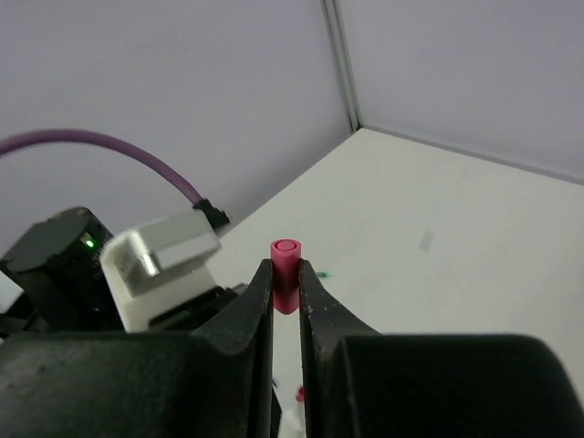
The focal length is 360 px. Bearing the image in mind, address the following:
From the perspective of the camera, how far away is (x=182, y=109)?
693 mm

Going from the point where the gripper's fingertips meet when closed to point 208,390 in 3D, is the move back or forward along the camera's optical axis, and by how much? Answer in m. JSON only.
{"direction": "back", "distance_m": 0.113}

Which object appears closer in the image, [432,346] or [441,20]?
[432,346]

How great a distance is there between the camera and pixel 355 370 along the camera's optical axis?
33 mm

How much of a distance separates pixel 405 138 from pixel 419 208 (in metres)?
0.279

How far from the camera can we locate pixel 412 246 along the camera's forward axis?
0.618m

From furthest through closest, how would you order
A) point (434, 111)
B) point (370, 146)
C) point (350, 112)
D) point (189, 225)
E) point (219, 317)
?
point (350, 112)
point (370, 146)
point (434, 111)
point (189, 225)
point (219, 317)

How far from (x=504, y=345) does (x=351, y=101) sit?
977 mm

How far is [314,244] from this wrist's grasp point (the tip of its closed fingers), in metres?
0.547

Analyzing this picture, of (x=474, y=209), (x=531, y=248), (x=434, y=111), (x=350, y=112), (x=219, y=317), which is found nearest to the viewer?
(x=219, y=317)

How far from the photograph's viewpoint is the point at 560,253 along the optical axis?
529mm

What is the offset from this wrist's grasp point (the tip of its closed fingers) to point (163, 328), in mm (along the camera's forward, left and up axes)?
(37, 64, -36)

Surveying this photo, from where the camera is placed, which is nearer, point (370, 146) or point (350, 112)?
point (370, 146)

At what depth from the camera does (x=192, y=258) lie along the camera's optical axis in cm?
17.0

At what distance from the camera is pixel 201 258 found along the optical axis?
0.181 m

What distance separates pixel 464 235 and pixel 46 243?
1.927 ft

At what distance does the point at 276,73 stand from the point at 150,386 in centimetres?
83.7

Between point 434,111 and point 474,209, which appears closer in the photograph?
point 474,209

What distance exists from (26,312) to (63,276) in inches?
4.18

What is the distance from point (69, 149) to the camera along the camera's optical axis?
0.599 m

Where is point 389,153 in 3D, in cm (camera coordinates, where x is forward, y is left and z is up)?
(83.5, -23.1, 15.5)

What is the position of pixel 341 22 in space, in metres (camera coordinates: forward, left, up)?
(0.822, -0.119, 0.458)

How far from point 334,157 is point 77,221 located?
721 millimetres

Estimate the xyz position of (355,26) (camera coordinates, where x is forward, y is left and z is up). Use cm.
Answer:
(80.1, -14.7, 43.6)

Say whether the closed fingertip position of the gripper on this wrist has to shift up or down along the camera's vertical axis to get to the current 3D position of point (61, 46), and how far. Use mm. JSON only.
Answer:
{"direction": "up", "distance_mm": 286}

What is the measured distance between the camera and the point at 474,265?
0.555 m

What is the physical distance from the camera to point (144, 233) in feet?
0.527
